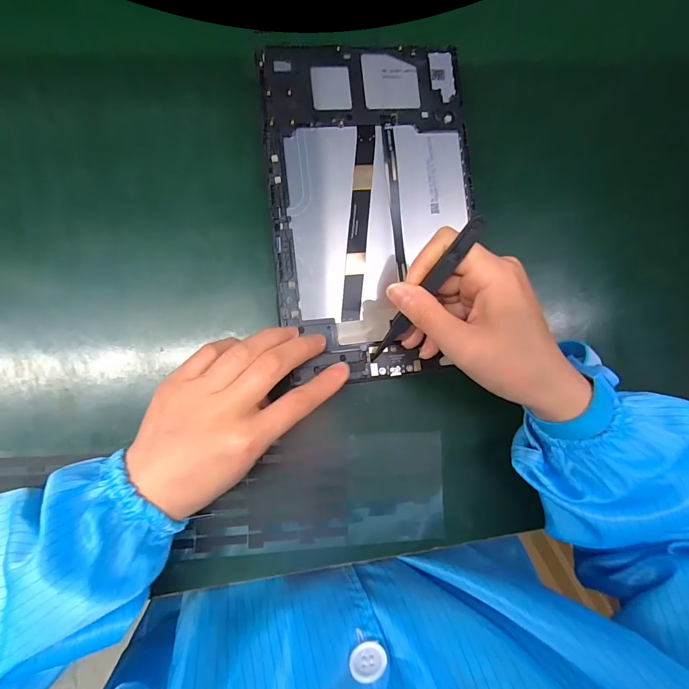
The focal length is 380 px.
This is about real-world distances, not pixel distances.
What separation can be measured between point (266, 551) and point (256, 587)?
0.025 meters

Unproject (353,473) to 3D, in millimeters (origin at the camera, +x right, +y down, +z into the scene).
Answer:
(7, 102, 299)

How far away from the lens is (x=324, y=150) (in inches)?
10.81

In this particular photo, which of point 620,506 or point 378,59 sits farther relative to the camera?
point 378,59

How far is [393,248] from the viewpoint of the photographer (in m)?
0.279

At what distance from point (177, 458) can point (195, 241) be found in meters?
0.153

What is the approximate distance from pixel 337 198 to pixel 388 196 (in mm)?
38

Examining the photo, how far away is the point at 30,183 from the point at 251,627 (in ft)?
1.083

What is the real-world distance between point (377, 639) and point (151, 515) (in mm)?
147

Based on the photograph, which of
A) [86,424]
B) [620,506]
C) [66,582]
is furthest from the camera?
[86,424]

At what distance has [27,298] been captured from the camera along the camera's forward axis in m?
0.263

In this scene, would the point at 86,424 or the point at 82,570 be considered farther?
the point at 86,424

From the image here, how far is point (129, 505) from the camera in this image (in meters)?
0.217

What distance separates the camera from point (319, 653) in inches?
8.01

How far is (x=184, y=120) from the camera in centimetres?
28.5

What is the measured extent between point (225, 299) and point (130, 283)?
0.067 m

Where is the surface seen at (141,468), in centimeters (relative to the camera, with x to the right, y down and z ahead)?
(-12.0, 7.3, 22.4)

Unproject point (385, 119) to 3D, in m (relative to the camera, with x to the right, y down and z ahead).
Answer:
(0.030, -0.166, 0.280)

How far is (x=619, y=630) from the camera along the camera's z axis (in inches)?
8.15

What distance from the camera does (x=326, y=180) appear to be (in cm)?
27.4

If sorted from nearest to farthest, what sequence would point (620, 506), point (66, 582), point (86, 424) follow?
point (66, 582), point (620, 506), point (86, 424)

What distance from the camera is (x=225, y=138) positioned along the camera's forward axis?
0.285 m

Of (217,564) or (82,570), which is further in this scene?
(217,564)
